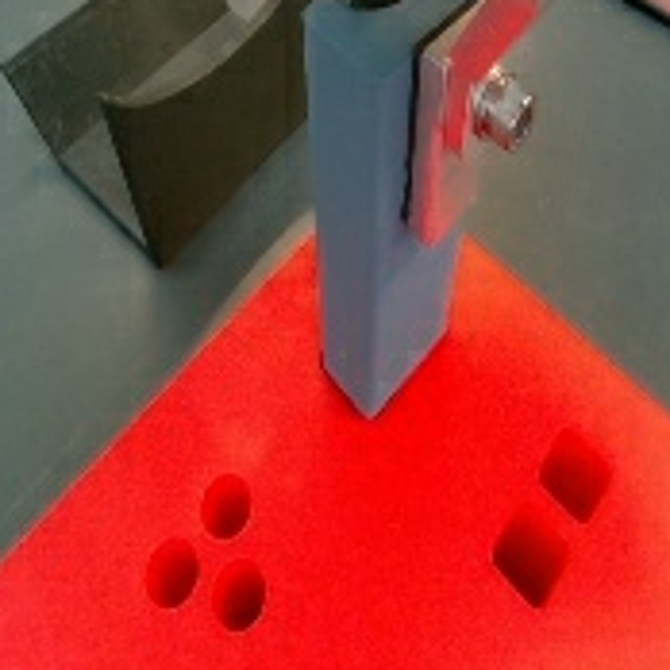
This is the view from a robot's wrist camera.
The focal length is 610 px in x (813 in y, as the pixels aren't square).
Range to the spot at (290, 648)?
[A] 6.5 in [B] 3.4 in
[A] 6.5 in
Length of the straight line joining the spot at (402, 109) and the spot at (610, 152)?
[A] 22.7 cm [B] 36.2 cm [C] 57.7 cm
[A] 22.7 cm
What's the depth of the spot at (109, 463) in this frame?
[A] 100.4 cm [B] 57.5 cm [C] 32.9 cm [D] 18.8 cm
[D] 18.8 cm
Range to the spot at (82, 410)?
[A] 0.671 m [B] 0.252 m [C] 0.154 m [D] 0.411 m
[B] 0.252 m
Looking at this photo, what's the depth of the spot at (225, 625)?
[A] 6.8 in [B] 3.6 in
[A] 6.8 in
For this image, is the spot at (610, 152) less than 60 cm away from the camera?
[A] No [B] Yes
[B] Yes
